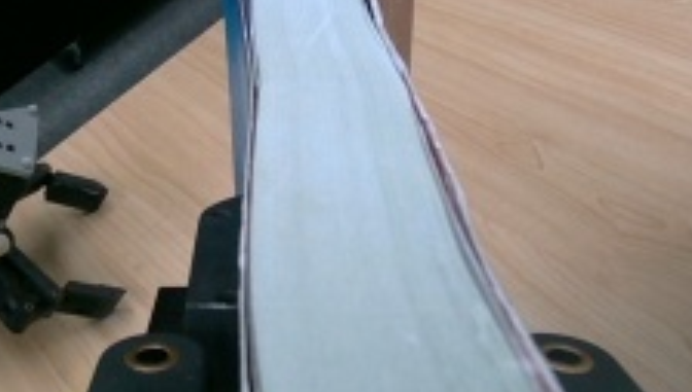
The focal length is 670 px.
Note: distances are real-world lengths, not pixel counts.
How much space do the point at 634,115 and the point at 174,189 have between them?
0.302 metres

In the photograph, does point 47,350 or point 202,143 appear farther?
point 202,143

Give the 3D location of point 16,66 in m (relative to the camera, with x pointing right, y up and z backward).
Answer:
(-0.742, 0.294, -1.432)

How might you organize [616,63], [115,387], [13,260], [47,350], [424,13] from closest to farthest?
[115,387] < [13,260] < [47,350] < [616,63] < [424,13]

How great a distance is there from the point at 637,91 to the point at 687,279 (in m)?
0.135

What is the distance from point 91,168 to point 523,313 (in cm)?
33.4

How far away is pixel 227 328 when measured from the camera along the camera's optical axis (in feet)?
0.267

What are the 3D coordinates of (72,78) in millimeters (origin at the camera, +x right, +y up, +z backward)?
(-689, 297, -1618)

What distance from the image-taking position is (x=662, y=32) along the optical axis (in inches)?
18.38

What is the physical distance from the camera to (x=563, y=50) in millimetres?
476

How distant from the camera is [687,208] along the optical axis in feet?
1.257

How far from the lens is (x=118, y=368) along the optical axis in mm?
70

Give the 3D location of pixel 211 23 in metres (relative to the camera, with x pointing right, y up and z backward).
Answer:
(-0.334, 0.427, -1.630)

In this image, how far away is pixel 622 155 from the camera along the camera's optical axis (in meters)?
0.412

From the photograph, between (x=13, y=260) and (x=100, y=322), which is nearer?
(x=13, y=260)

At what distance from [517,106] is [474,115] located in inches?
1.08

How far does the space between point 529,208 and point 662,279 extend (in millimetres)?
77

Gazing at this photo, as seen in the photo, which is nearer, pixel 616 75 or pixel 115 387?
pixel 115 387

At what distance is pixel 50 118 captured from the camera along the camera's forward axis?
153.7 cm

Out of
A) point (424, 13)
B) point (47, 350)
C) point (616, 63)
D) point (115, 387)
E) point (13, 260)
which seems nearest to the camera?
point (115, 387)

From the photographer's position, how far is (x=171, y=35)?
1641mm

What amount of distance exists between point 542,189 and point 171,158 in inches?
10.20

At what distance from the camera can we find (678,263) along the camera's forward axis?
36.4 cm
